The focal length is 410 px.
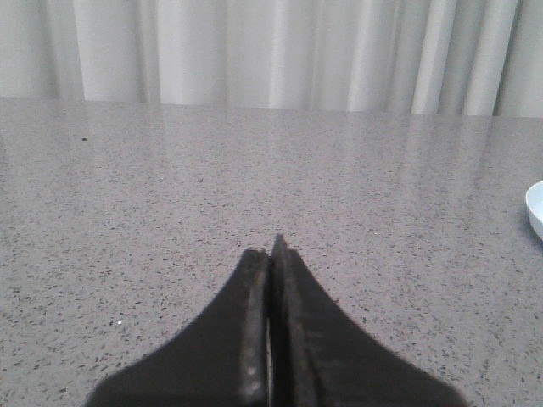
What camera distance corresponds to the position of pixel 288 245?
0.295 metres

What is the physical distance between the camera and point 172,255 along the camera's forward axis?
0.279 meters

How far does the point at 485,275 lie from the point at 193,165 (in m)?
0.287

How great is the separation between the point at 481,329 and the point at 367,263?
0.076 metres

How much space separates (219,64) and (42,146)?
318mm

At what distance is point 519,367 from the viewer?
20.1 cm

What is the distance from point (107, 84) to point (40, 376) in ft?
1.924

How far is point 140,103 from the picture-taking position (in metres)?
0.692

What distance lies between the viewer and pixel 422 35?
659 mm

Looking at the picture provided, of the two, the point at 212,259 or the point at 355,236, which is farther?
the point at 355,236

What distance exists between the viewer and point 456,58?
675 mm

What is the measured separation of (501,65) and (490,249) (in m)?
0.491

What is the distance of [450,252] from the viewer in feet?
0.968

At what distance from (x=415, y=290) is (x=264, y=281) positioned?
185 mm

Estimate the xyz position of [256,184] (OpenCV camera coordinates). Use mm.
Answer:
(-15, 0, 396)

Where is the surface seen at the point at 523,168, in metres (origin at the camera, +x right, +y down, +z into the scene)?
(0.274, -0.018, 0.459)

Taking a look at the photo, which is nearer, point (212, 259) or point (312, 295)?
point (312, 295)

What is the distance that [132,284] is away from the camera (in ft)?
0.819

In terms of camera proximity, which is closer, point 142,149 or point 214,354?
point 214,354

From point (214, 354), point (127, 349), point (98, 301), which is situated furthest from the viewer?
point (98, 301)

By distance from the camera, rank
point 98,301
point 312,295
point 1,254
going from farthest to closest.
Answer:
point 1,254
point 98,301
point 312,295

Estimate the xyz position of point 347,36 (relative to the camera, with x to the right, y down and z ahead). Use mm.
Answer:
(119, -234, 663)

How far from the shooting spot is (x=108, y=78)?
68.7 cm
